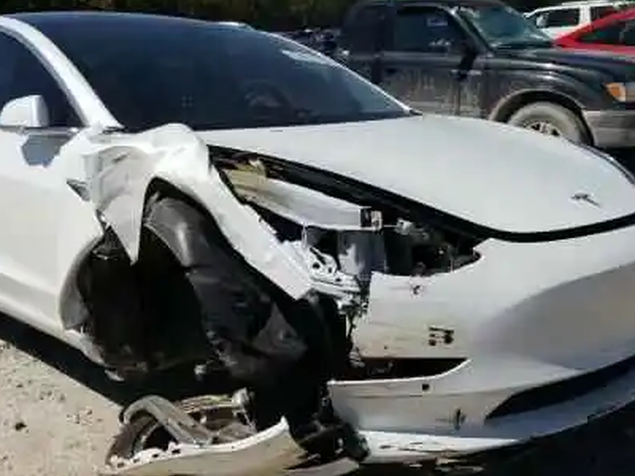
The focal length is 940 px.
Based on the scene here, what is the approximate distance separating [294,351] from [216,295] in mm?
278

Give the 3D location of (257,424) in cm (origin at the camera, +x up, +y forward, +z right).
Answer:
(-51, 258, -16)

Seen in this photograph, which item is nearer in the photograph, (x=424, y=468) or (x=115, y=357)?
(x=424, y=468)

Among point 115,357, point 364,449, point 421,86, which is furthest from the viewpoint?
point 421,86

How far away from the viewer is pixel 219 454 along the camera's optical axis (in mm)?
2457

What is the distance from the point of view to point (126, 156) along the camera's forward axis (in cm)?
291

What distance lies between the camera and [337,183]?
2.74 m

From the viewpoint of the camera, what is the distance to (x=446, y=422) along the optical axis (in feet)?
8.27

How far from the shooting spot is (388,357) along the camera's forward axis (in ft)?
8.15

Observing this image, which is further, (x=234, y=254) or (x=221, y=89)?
(x=221, y=89)

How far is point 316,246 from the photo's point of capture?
8.60 ft

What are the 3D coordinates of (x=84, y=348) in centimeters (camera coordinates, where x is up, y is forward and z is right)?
(-39, 327, -82)

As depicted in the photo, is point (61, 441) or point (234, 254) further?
point (61, 441)

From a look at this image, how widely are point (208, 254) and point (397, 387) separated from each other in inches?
24.8

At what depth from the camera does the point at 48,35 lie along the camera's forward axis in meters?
3.89

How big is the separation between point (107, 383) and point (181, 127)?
4.83 ft

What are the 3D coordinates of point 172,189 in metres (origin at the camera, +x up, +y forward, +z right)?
(0.15, 2.85, -0.44)

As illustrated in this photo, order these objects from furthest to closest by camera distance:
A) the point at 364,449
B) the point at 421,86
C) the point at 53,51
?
the point at 421,86 → the point at 53,51 → the point at 364,449

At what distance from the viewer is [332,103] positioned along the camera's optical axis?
12.9ft

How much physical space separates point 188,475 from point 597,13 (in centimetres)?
1979

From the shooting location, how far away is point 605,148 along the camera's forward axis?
8.64m

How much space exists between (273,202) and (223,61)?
146cm

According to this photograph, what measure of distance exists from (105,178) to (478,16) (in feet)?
23.0
